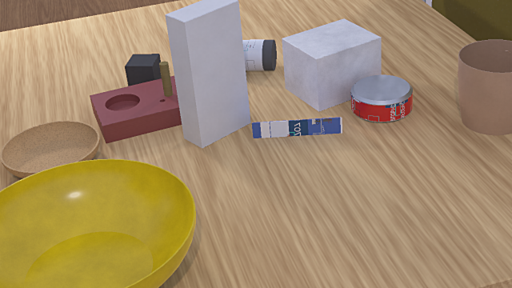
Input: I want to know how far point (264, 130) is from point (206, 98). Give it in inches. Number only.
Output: 3.6
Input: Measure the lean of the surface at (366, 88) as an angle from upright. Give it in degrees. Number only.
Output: 90
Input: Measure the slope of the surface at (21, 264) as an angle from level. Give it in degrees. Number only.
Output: 31
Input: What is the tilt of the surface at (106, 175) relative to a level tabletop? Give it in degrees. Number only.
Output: 67
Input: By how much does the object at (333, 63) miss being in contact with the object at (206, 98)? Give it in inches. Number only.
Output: 3.7
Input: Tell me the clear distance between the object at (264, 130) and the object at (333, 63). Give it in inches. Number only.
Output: 0.7
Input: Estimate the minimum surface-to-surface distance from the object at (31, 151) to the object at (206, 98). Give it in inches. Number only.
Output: 4.4
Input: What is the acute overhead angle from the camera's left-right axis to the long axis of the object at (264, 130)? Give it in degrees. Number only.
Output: 1
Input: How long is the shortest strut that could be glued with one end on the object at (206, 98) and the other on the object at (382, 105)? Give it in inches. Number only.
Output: 5.6
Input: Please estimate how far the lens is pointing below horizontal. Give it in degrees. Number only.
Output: 31
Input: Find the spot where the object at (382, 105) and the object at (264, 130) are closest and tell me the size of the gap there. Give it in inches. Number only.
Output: 0.8
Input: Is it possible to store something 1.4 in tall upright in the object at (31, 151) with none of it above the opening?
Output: no
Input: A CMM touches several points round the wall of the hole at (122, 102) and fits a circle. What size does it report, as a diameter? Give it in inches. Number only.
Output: 2.0
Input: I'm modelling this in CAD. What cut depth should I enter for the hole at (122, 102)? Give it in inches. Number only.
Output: 0.4
